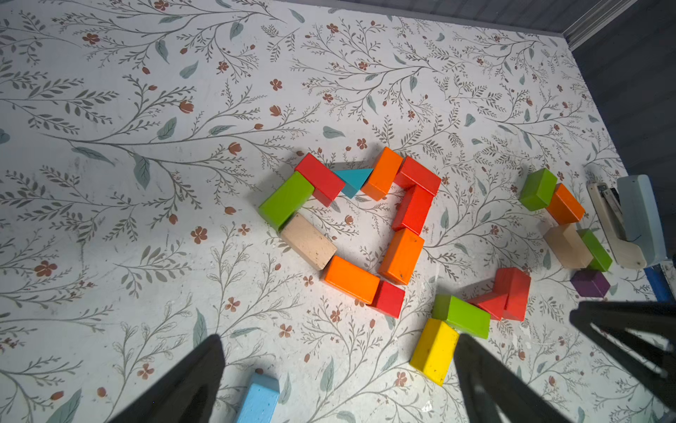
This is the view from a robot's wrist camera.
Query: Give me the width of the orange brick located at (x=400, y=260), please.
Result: 37 millimetres wide.
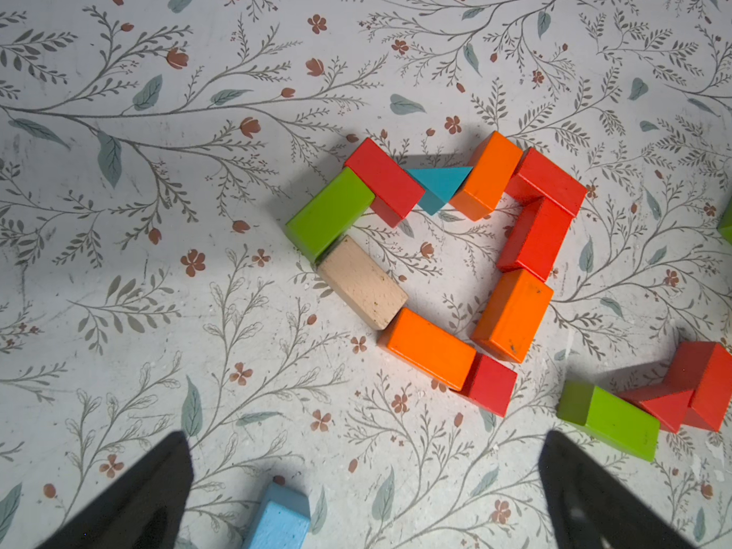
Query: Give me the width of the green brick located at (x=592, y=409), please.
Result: 33 millimetres wide.
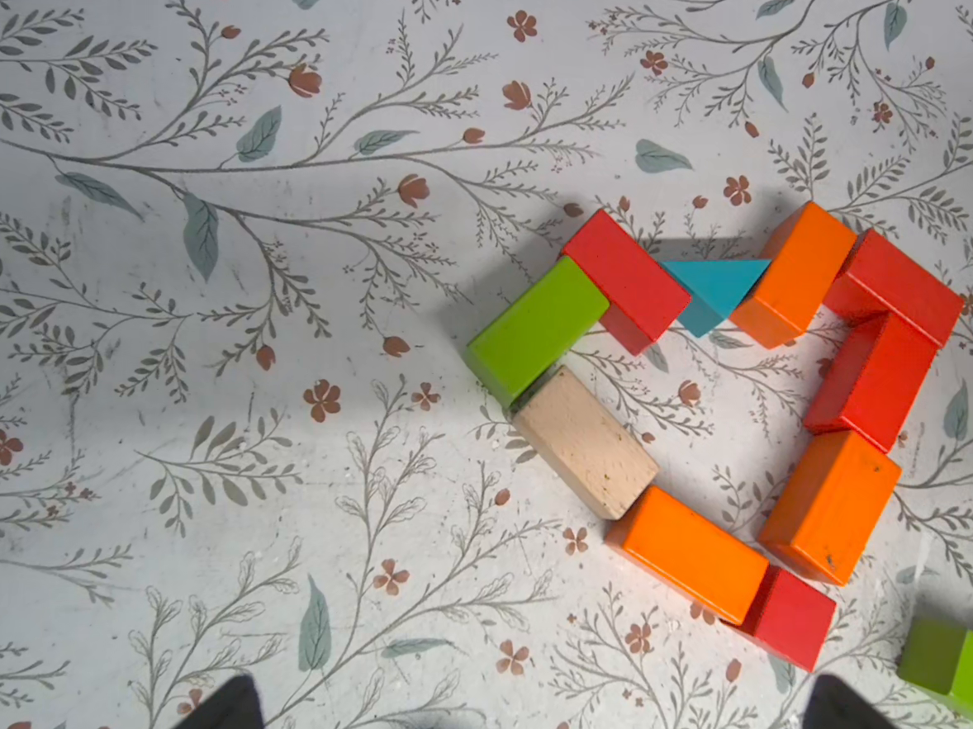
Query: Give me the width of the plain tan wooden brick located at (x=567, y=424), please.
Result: 32 millimetres wide.
